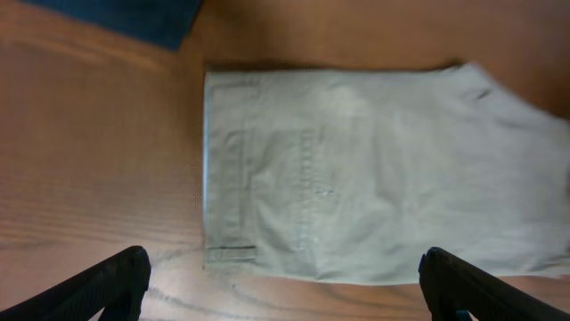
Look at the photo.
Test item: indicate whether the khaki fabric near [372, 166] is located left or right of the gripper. right
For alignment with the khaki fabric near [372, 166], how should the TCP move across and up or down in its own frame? 11.1 centimetres to the right, then 9.8 centimetres down
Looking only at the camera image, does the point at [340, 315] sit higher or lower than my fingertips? lower
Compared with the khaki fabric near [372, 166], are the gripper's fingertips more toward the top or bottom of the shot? bottom
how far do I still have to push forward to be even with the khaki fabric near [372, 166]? 26.2 centimetres
